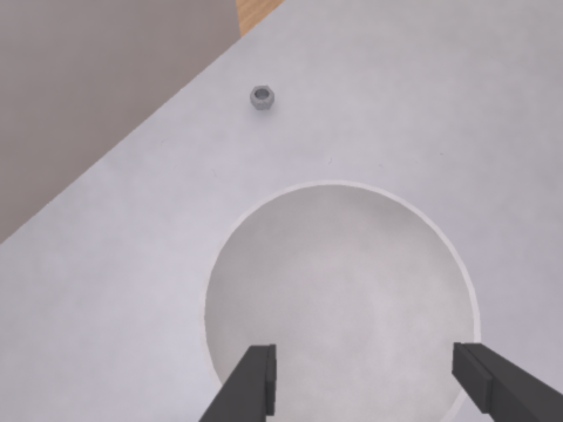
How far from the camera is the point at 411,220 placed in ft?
0.638

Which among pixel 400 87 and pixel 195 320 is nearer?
pixel 195 320

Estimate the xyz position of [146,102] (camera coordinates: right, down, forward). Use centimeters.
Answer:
(-26.3, -21.2, 70.3)

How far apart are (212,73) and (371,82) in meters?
0.126

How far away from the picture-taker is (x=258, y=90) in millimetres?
271

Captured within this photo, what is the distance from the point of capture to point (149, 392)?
200mm

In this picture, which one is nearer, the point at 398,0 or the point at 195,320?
the point at 195,320

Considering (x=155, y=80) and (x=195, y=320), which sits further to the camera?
(x=155, y=80)

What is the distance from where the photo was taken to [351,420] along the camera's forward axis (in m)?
0.175

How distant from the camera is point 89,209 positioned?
0.243 m

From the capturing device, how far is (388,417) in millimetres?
171

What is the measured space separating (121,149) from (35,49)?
0.358 m

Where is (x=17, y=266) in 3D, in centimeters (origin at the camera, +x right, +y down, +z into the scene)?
(-16.6, 3.5, 22.9)

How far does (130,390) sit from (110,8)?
54.9 centimetres

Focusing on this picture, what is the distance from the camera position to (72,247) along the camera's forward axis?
23.3 centimetres

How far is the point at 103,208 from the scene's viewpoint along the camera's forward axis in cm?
24.3

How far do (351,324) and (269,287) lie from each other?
2.06 inches

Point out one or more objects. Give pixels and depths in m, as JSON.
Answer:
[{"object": "bowl", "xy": [341, 305], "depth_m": 0.212}, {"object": "nut", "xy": [262, 92], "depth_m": 0.273}]
